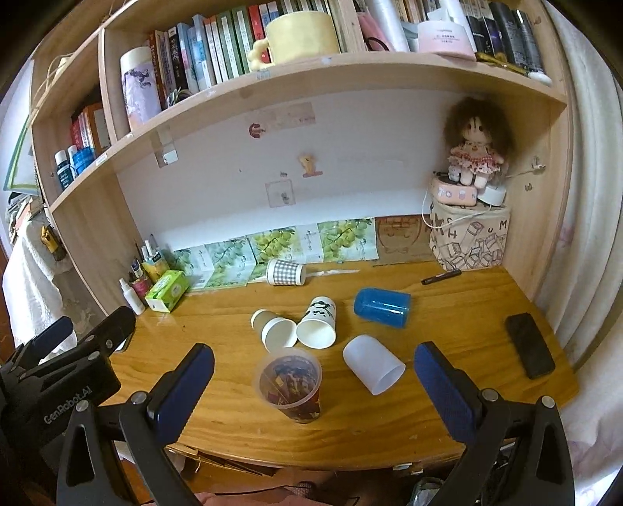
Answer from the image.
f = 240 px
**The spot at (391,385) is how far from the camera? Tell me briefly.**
Roughly 343 mm from the viewpoint.

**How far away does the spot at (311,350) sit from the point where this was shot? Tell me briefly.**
Around 437 mm.

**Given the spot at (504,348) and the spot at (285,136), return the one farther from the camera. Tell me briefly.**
The more distant is the spot at (285,136).

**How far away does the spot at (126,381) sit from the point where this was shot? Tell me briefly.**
I'd estimate 414 mm.

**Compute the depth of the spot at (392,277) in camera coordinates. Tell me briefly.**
Close to 566 mm.

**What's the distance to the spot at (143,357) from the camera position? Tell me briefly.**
That's 479 mm.

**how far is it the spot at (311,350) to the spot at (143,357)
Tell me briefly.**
447 mm or so.

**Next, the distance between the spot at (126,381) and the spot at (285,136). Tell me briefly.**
They're about 723 mm apart.

